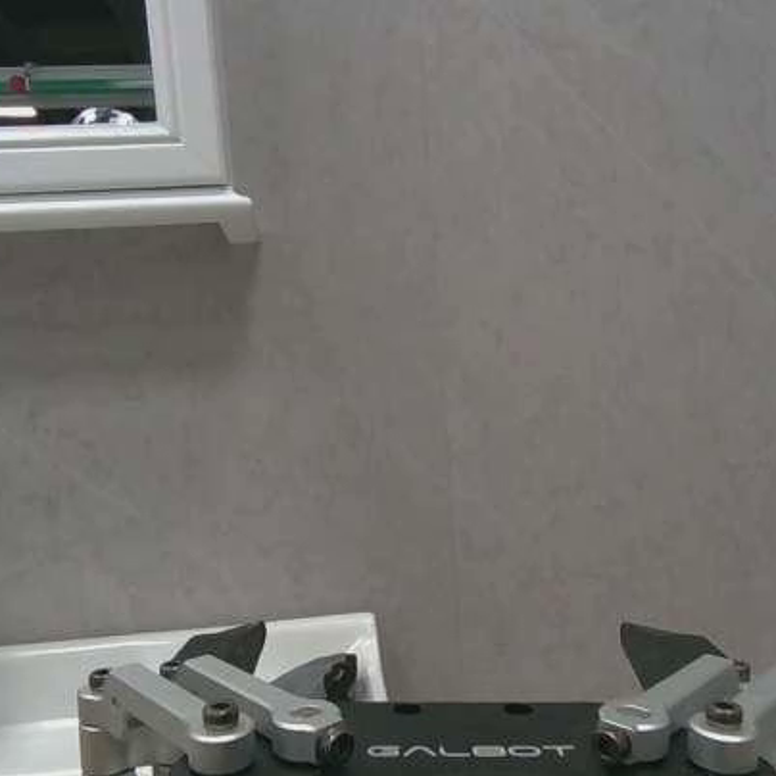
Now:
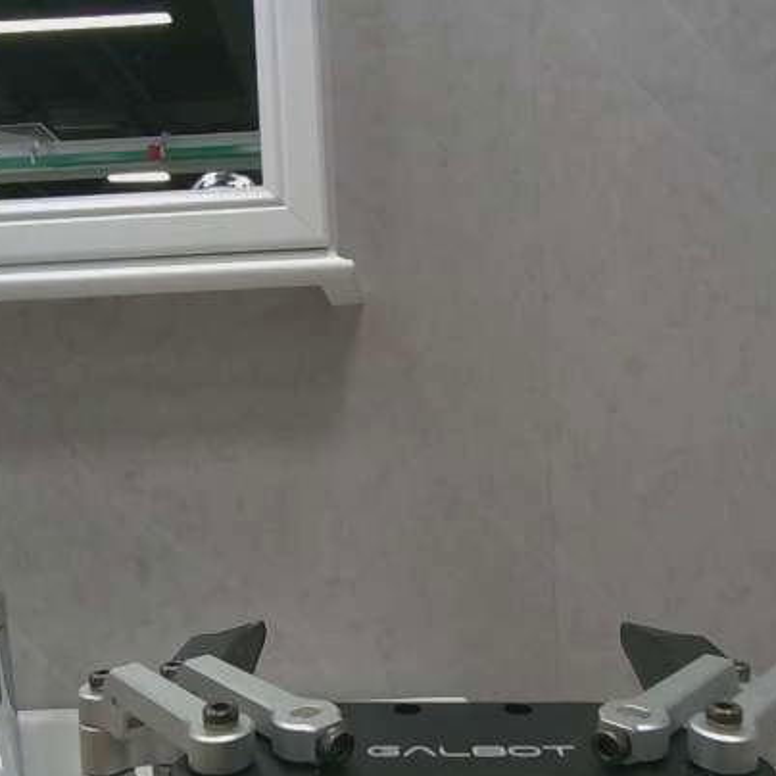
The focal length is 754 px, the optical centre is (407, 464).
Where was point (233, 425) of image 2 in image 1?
[135, 363]
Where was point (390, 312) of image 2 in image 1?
[288, 250]
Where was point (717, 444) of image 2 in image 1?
[593, 372]
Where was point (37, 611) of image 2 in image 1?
out of view
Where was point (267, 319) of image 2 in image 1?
[165, 257]
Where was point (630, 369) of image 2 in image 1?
[515, 304]
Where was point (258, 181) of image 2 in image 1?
[147, 117]
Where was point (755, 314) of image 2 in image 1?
[626, 251]
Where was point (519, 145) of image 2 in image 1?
[407, 86]
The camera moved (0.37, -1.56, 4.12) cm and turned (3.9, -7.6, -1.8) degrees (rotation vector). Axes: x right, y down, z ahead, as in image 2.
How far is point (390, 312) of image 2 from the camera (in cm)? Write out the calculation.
Match in image 1: (288, 250)
Lens distortion: small
Corrected for the turn = (288, 250) rotated by (-3.9, 7.6, 1.8) degrees = (396, 305)
Shift in y = 305 − 312 = -7 px, too small to triangulate
Depth ≈ 67.9 cm
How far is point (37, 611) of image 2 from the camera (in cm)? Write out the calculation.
Match in image 1: out of view, so can't triangulate
Depth ≈ 69.2 cm
